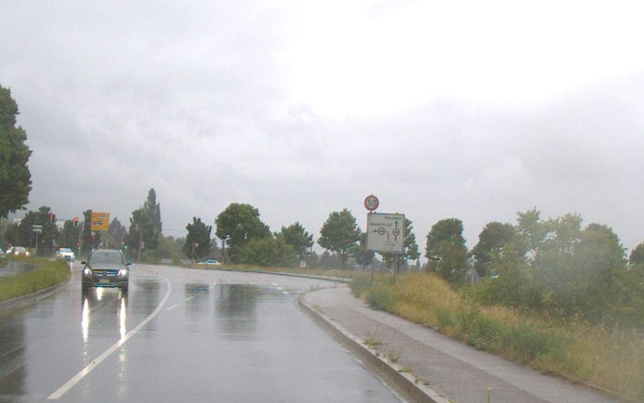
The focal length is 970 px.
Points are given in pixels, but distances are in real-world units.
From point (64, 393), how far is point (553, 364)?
6.17 m

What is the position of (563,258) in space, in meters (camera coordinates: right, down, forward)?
(6.69, 1.52, 27.36)

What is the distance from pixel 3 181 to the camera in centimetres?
5788

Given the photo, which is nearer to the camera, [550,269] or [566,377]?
[566,377]

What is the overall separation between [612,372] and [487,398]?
204cm

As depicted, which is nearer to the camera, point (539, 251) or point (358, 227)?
point (539, 251)

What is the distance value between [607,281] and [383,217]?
1194 centimetres

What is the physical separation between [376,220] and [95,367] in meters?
26.7

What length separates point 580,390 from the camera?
1095 cm

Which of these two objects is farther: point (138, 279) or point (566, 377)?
point (138, 279)

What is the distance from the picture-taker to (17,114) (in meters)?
64.4

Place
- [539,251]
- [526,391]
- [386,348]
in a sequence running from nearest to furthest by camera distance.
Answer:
[526,391], [386,348], [539,251]

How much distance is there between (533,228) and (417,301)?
4.20 metres

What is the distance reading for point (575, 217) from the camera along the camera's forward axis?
28.5 meters

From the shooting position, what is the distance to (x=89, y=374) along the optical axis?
12541 millimetres

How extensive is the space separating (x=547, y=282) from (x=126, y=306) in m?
17.5

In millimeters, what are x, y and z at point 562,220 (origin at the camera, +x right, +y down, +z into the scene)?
(7000, 561, 28899)

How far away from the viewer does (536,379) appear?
38.7ft

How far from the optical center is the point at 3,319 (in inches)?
1028

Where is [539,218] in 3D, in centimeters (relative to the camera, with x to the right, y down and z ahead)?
(663, 50, 3010)

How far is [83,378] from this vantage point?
471 inches

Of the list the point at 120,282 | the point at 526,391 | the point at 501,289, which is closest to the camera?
the point at 526,391

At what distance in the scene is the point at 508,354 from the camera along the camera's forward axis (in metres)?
14.5
